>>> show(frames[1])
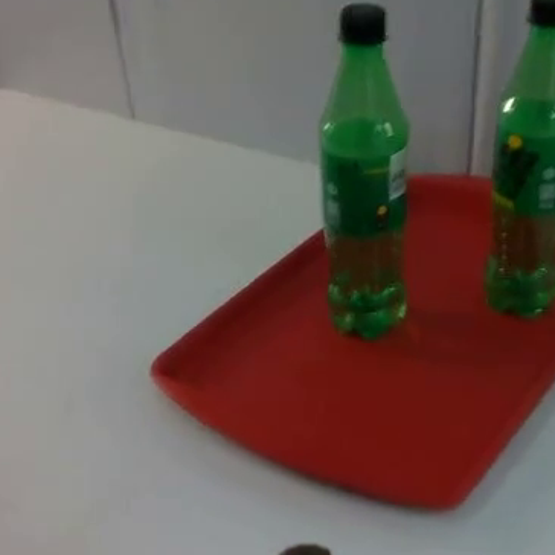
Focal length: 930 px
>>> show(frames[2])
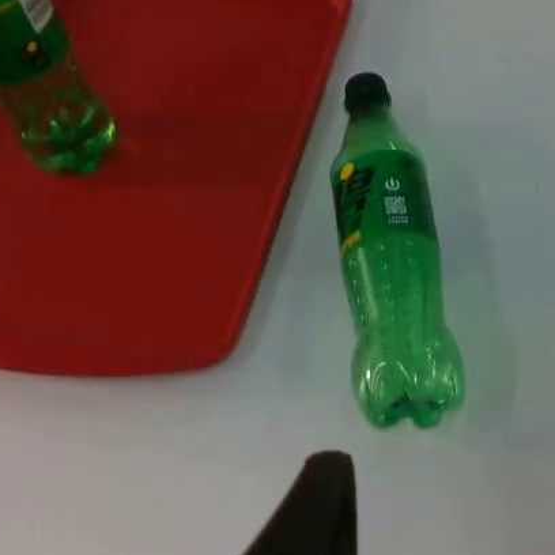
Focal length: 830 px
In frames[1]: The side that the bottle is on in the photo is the right.
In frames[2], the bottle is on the right.
